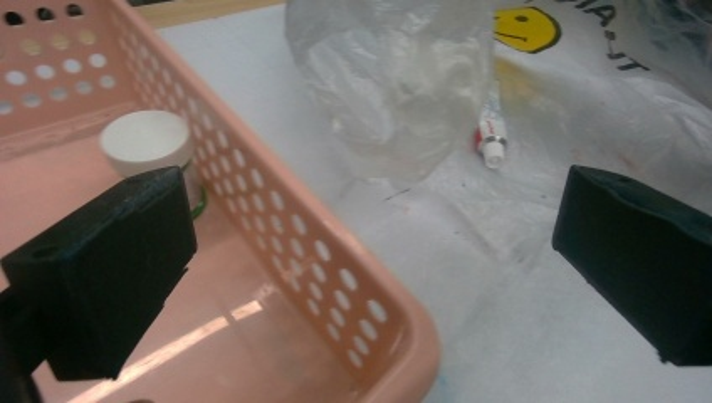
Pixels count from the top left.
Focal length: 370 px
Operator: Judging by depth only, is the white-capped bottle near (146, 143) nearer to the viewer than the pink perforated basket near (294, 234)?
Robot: no
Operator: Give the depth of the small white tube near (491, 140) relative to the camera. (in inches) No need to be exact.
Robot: The depth is 11 inches.
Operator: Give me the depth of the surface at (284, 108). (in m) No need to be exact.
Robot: The surface at (284, 108) sits about 0.30 metres away.
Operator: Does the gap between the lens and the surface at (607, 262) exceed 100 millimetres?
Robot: no
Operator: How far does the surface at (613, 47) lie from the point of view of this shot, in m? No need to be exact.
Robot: 0.30 metres, roughly.
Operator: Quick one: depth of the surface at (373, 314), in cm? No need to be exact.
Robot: Maybe 13 centimetres.
